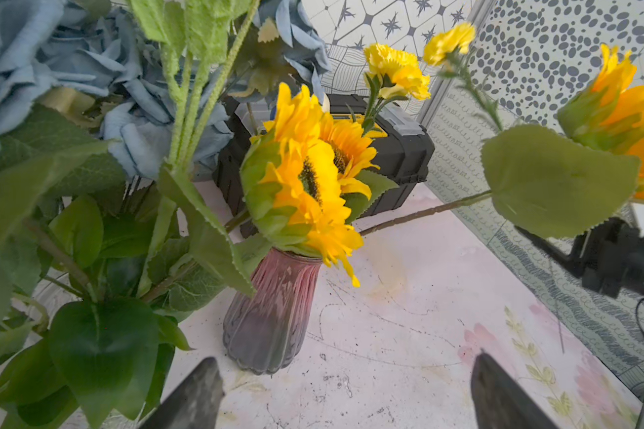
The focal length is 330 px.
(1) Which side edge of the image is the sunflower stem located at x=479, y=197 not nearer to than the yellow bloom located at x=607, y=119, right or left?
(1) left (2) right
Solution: (2) right
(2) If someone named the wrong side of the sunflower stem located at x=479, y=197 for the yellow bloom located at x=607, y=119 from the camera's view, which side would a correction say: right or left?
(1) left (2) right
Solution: (2) right
